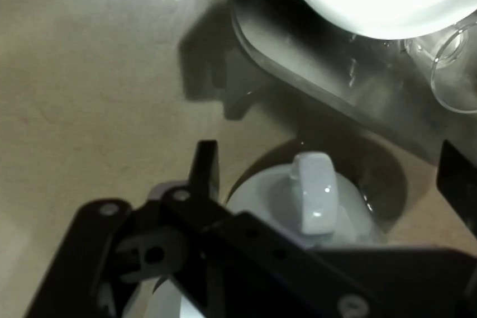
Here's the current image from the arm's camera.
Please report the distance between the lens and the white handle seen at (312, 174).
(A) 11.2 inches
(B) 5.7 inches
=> (B)
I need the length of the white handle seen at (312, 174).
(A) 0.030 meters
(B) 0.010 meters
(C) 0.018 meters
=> (A)
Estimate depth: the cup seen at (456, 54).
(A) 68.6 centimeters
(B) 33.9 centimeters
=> (B)
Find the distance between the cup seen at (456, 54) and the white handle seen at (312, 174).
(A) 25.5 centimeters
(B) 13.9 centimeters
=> (A)
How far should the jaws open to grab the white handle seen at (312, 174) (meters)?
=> 0.013 meters
